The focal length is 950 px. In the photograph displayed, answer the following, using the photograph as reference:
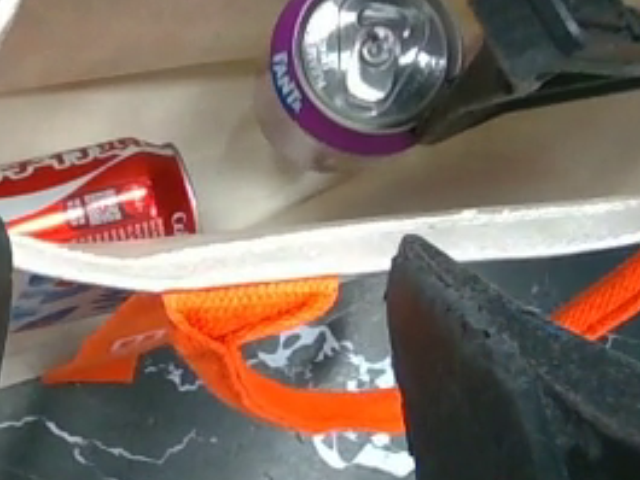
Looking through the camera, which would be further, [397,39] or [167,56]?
[167,56]

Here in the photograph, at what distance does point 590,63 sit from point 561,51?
0.055 feet

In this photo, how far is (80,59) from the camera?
40.5 centimetres

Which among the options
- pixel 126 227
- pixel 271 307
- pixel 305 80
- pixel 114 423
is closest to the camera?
pixel 271 307

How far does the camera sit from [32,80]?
1.347ft

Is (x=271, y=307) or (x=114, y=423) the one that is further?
(x=114, y=423)

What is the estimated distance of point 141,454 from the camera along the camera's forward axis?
414 millimetres

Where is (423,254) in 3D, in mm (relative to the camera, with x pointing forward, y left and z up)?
(133, -14, -2)

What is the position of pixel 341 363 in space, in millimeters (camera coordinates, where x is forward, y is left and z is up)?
(448, -9, -55)

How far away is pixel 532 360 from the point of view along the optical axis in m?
0.10

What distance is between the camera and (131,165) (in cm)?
37.2

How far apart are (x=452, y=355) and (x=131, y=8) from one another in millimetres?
306

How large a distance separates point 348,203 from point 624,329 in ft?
0.52

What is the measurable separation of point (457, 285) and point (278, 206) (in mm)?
328

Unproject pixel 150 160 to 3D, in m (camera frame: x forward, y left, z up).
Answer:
(0.375, 0.068, 0.032)

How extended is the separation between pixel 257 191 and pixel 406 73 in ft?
0.51

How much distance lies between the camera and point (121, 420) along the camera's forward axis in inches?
16.32

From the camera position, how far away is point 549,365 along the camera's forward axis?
95mm

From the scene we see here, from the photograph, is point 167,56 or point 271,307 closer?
point 271,307

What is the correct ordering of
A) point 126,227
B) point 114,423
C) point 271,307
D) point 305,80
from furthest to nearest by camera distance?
point 114,423
point 126,227
point 305,80
point 271,307

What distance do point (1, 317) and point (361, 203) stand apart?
29.2cm

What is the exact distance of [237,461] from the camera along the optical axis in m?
0.43

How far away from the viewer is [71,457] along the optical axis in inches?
15.97
